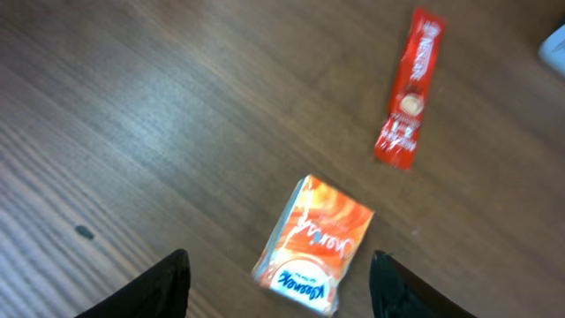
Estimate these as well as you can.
[request] If the end effector wanted to touch the packet near [301, 268], how should it shift along each of its own axes? Roughly is fine.
[reply] Shift 1 cm to the right, 6 cm down and 6 cm forward.
